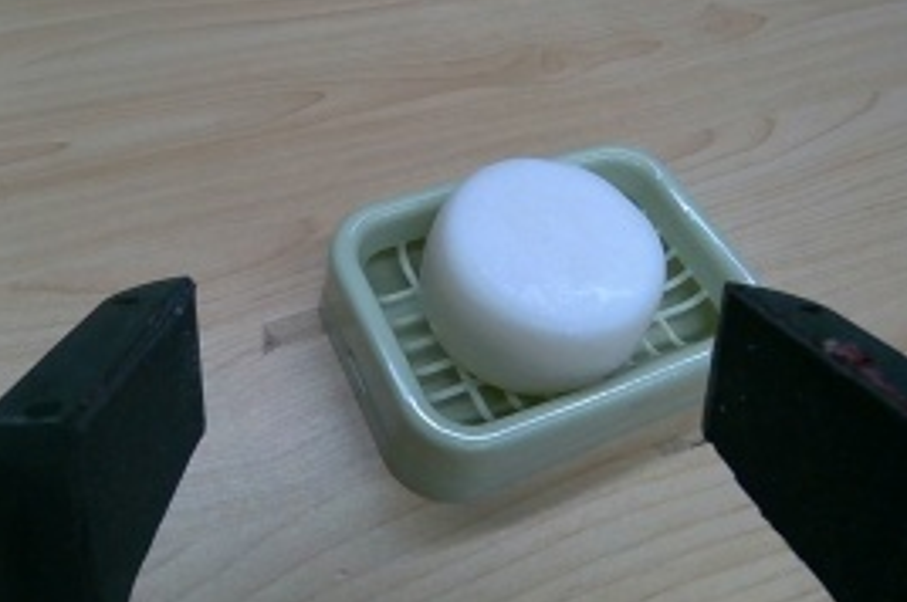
**I'm curious how wide the round white soap bar is. Measure in centimeters. Round it. Leave out the unit.**
6

**What's the spatial distance between the pale green slatted soap dish at (465,434) and the round white soap bar at (543,262) (centimeters)? Round it. Leave out the unit.**
5

**depth from camera for the pale green slatted soap dish
Measure in centimeters. Round it. Leave out the unit.**
18

**Looking at this photo, what's the depth of the round white soap bar (centimeters)? Round it. Leave out the unit.**
19

